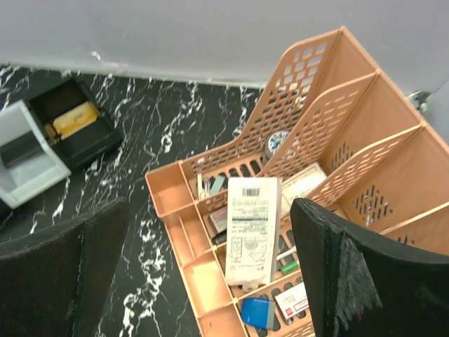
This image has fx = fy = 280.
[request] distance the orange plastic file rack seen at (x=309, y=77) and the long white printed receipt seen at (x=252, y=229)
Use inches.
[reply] About 9.6 inches.
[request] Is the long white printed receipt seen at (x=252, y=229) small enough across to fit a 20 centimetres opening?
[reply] yes
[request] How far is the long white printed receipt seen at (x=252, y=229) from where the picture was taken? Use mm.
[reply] It's about 420 millimetres away.
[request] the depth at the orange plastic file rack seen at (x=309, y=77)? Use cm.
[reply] 41.3 centimetres, roughly.
